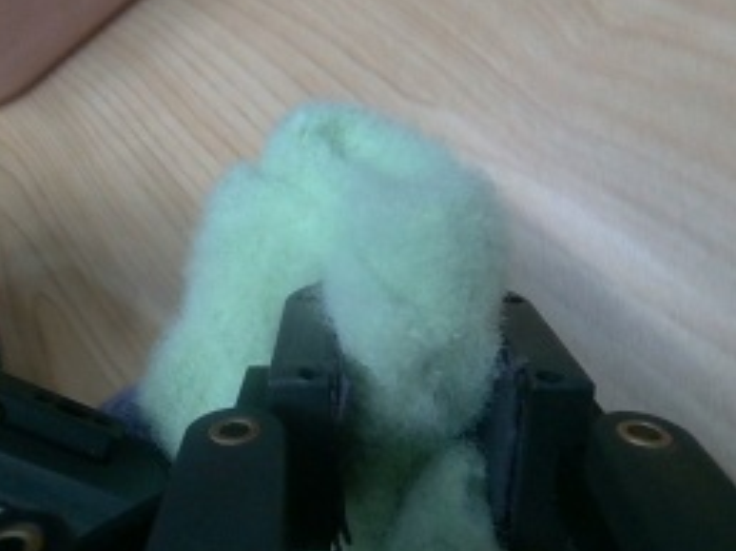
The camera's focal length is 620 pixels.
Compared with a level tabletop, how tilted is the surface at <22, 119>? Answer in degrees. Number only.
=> 0
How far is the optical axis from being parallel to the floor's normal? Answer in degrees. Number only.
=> 33
